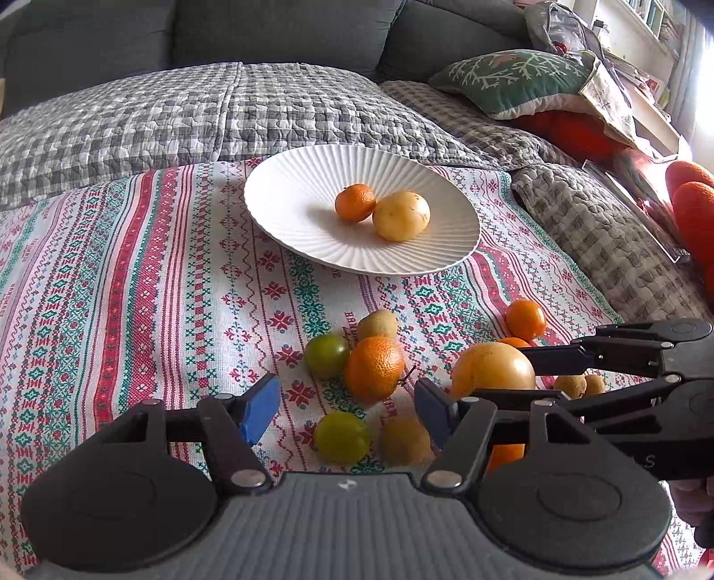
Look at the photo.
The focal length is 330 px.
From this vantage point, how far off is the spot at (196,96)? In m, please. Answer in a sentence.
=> Looking through the camera, the spot at (196,96) is about 0.353 metres away.
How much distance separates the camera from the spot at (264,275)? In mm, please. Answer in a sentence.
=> The range from the camera to the spot at (264,275) is 250 millimetres.
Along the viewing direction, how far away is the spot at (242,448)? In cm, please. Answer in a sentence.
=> The distance from the camera to the spot at (242,448) is 7.2 centimetres.
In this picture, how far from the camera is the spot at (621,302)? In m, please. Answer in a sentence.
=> The spot at (621,302) has a depth from the camera of 0.295 metres.
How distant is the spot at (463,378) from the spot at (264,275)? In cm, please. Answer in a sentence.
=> The direct distance between the spot at (264,275) and the spot at (463,378) works out to 16.2 centimetres.
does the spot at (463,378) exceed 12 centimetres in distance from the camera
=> Yes
